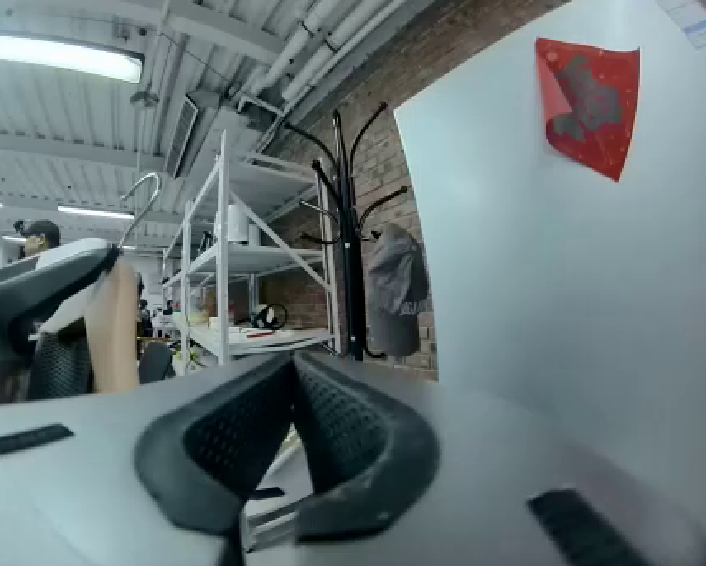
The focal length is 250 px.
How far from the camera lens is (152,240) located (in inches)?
126.14

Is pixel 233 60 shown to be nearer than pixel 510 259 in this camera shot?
No

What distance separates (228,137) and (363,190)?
0.755 m

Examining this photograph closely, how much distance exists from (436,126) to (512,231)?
20.0cm

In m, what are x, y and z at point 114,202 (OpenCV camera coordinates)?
(-3.922, -1.216, 2.779)

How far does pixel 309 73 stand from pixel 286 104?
34.5 cm

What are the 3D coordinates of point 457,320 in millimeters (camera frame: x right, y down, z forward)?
(155, 58, 378)

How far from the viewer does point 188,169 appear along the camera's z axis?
2.124 metres

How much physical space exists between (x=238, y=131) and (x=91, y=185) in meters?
2.930

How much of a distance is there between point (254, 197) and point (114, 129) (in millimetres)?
1949

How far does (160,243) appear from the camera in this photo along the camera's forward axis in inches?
128.68

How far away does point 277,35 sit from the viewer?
1125 millimetres

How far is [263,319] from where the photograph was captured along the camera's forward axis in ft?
4.361

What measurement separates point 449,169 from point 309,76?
1.381 metres

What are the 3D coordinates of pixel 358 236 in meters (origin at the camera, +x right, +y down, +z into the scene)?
(0.018, -0.123, 0.672)

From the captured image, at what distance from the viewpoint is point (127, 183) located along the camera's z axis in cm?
242.8

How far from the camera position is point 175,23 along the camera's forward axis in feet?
2.239

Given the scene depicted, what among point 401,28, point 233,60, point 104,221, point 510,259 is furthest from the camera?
point 104,221

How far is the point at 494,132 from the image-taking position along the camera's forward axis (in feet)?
0.986

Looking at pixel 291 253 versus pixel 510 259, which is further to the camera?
pixel 291 253

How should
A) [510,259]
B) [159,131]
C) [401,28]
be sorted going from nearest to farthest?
[510,259] < [401,28] < [159,131]

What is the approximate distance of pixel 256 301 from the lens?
83.07 inches

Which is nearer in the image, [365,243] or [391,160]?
[391,160]
